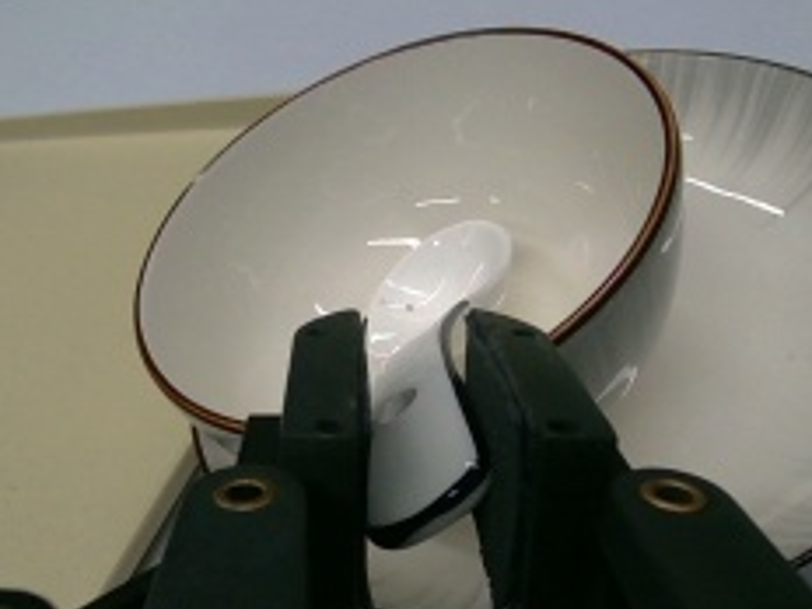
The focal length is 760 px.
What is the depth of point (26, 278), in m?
0.334
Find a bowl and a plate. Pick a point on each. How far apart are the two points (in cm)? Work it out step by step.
Bowl: pixel (502, 127), depth ~ 18.0 cm
Plate: pixel (796, 400), depth ~ 16.4 cm
Difference in the image plane ~ 8.8 cm
Depth difference = 18.0 - 16.4 = 1.6 cm
Distance = sqrt(difference in the image plane**2 + depth difference**2) = sqrt(8.8**2 + 1.6**2) = 8.9 cm
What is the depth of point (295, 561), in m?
0.062
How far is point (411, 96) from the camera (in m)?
0.190
